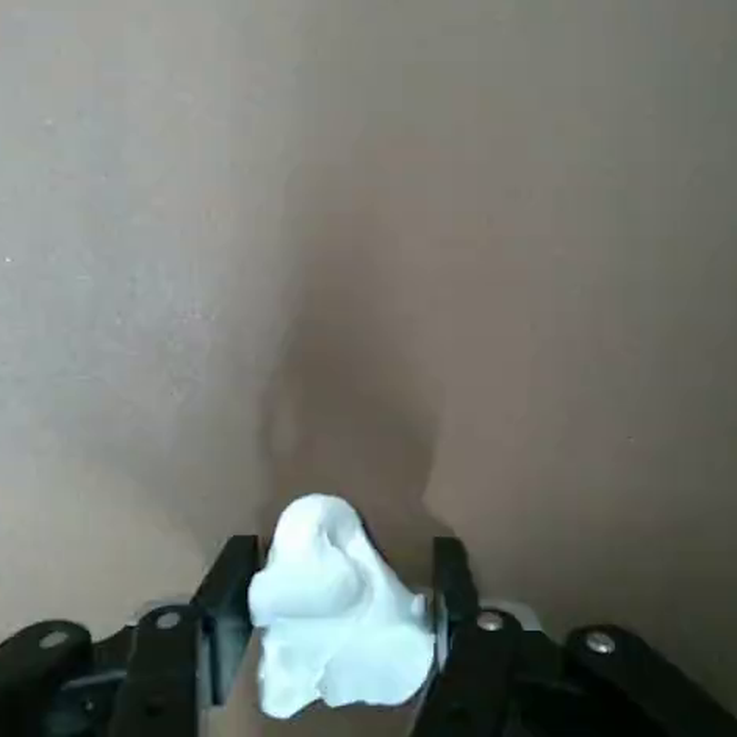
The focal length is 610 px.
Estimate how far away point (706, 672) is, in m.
0.158
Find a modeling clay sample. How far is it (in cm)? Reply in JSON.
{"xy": [335, 612], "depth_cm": 13.2}
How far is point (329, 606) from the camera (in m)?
0.130
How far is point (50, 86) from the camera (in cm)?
12.9
